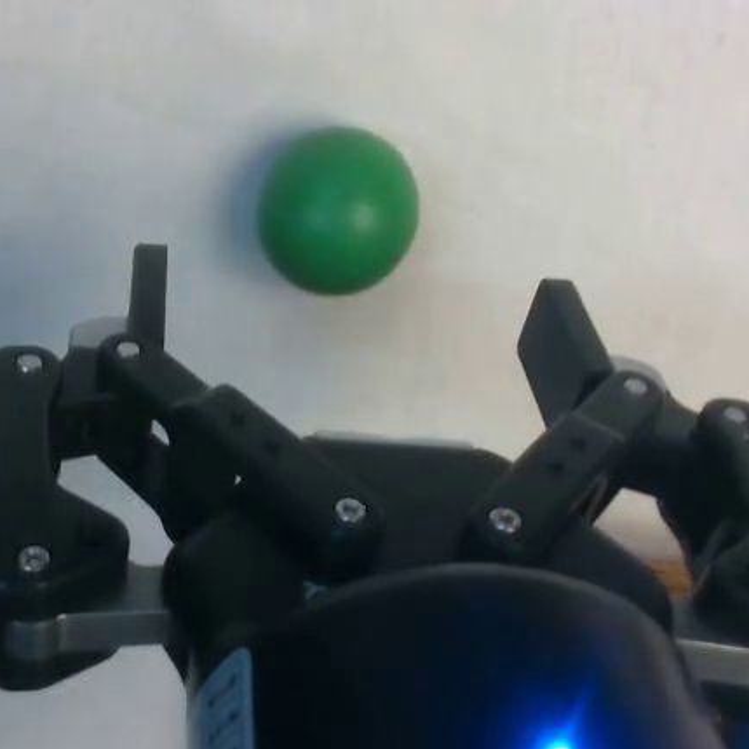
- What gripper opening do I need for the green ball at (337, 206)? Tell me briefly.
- The green ball at (337, 206) measures 4.2 centimetres across.
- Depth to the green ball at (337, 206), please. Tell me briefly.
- From where the picture was taken, the green ball at (337, 206) is about 26.6 centimetres away.
